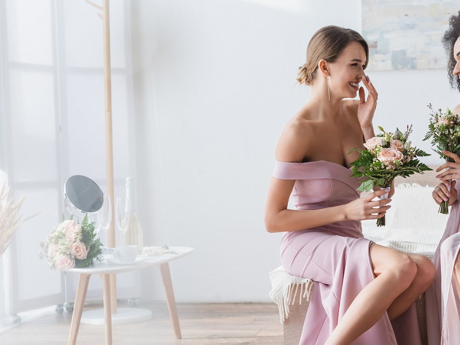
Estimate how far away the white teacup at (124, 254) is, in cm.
239.3
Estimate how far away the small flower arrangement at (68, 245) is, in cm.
225.2
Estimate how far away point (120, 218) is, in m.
2.42
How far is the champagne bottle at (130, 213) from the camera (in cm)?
244.5
